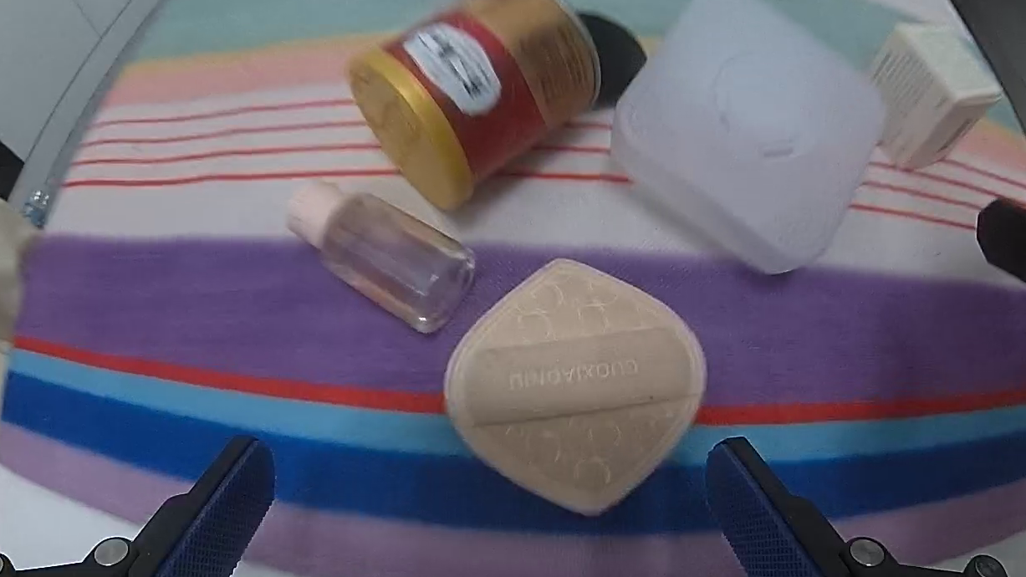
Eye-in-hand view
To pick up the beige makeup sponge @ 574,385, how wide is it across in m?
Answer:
0.063
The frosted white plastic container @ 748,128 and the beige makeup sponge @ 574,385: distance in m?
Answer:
0.094
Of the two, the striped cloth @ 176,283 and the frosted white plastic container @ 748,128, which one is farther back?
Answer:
striped cloth
